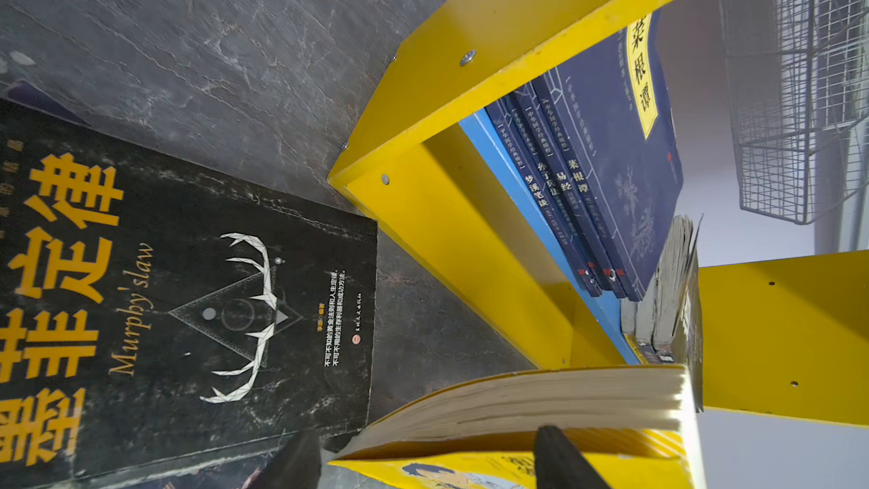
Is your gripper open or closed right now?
Open, with fingers apart
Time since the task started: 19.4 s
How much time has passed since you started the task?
19.4 s have passed since the task started.
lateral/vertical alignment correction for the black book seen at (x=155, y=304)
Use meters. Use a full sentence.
Lining up the fingers on the black book seen at (x=155, y=304) means moving them 0.128 meters left and 0.000 meters up.
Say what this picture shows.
It shows several books in and around a yellow rack on a grey, marble-patterned surface.
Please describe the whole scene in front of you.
A black book with gold Chinese characters and the words "Murphy's law" lies on a grey, marble-like surface, next to a yellow rack holding several dark blue books. A yellow-covered book is near the bottom, close to two dark fingertips. A white wire basket is visible at the upper right against a pale background.
